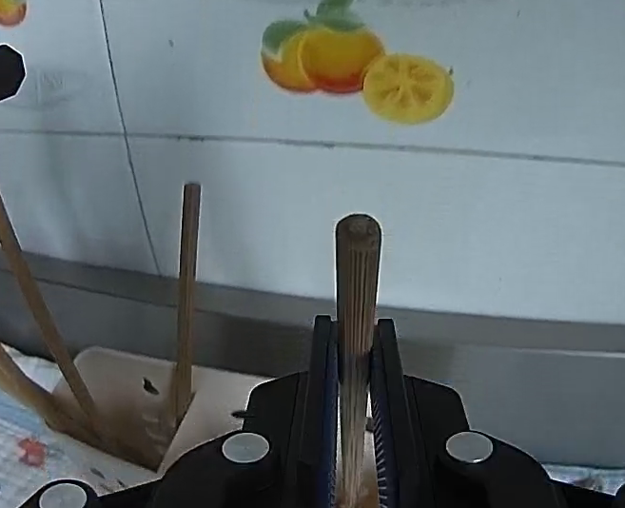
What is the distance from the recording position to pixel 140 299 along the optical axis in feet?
1.291

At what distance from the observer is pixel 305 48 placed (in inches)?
11.18

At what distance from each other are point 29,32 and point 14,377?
0.215m

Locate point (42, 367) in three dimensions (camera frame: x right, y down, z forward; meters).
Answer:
(-0.223, 0.098, 0.445)

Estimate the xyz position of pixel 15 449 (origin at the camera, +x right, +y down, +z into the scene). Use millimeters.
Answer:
(-240, 163, 413)

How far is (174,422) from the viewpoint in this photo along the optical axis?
12.37 inches

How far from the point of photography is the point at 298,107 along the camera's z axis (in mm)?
305

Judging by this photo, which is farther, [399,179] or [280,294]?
[280,294]

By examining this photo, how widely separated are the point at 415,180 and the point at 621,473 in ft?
0.856

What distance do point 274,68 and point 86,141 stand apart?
0.482 ft

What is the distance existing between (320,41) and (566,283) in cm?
19.5

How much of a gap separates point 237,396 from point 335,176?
0.130 metres

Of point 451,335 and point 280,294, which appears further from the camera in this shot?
point 280,294

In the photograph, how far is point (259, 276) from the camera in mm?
382

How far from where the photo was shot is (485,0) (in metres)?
0.244

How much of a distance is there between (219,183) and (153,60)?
8.3cm

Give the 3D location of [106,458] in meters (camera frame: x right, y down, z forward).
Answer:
(-0.097, 0.097, 0.252)

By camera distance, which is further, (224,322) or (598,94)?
(224,322)

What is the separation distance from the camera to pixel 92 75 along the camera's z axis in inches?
12.95

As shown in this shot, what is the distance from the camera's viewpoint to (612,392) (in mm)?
323

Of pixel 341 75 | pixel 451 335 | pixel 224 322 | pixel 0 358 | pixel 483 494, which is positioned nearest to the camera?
pixel 483 494

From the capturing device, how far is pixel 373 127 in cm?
29.9

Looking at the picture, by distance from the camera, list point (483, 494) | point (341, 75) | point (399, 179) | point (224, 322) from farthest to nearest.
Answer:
point (224, 322) → point (399, 179) → point (341, 75) → point (483, 494)
